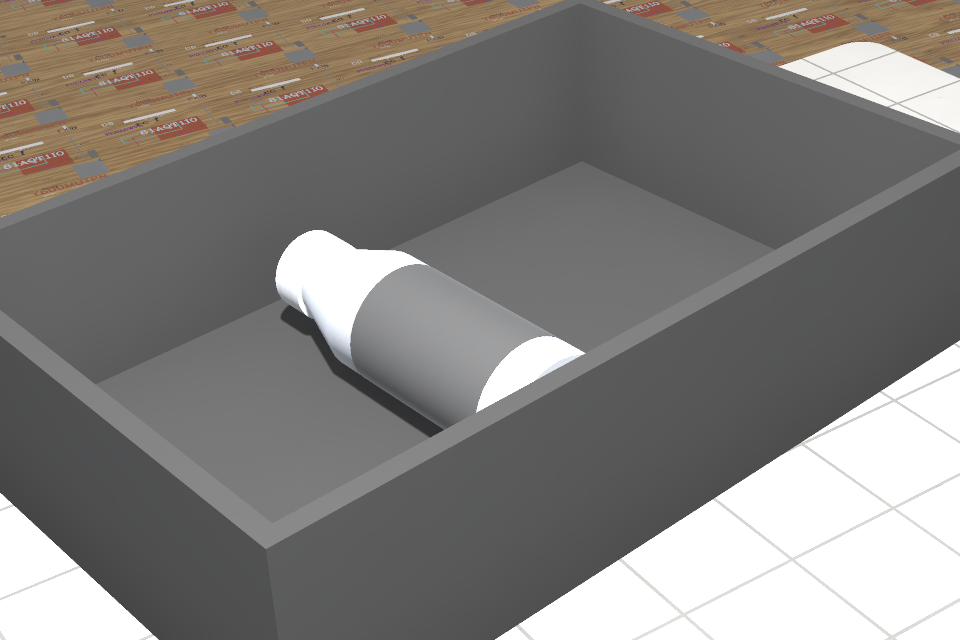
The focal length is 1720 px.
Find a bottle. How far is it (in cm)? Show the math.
Pixel: (415, 327)
Opposite edges: (385, 390), (448, 277)
Span in pixels = √((448 − 385)² + (390 − 277)²) = 129 px
Actual span ≈ 4.3 cm
Depth = focal length × actual span ÷ span in pixels = 1720 × 4.3 ÷ 129 = 57.3 cm
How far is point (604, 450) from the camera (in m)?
0.496
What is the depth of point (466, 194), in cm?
69.9
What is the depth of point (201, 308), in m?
0.629
